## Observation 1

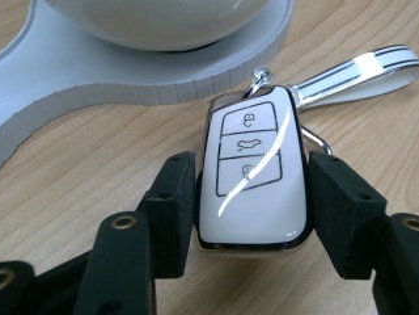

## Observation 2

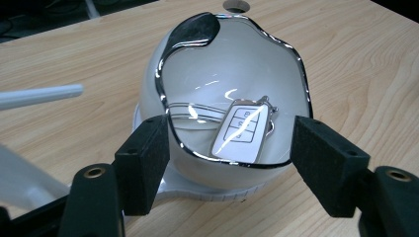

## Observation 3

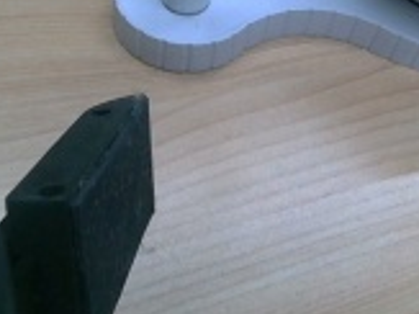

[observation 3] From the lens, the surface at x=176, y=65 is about 8.8 in away.
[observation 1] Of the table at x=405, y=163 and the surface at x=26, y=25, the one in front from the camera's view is the table at x=405, y=163.
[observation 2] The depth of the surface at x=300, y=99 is 7.0 in.
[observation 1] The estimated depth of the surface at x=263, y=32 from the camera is 6.6 in.
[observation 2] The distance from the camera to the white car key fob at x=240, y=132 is 6.9 in.
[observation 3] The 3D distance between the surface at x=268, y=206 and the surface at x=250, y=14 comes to 3.3 in.
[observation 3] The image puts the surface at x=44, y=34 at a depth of 9.0 in.
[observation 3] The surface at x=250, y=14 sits 9.0 in from the camera.
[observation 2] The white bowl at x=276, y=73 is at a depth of 7.6 in.
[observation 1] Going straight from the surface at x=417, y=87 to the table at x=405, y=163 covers 2.2 in.
